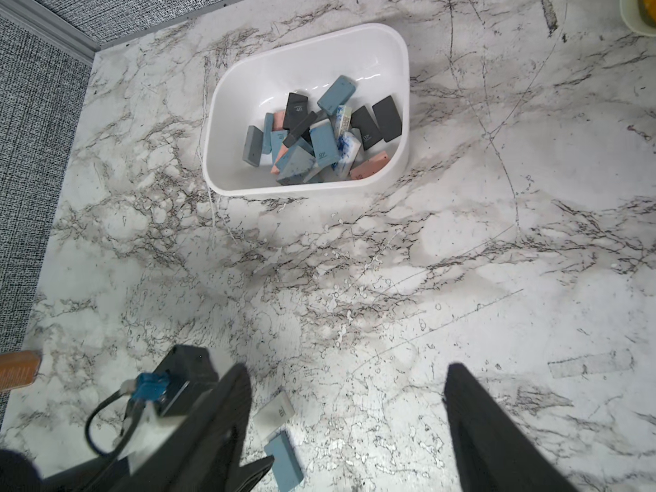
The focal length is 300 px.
**In the camera image, which side of the blue eraser @ column 283, row 460 is the gripper on: left or right? Answer in JSON.**
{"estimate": "right"}

**Looking from the white storage box @ column 302, row 58 in the image, is the white eraser @ column 274, row 411 up or down? Answer in JSON.**
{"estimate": "down"}

**In the image, which vertical direction moves the gripper toward the blue eraser @ column 283, row 460? Answer in JSON.**
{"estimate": "down"}

**If the gripper wants to steer clear of the white eraser @ column 274, row 411, which way should it move laterally? Answer in JSON.**
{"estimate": "right"}

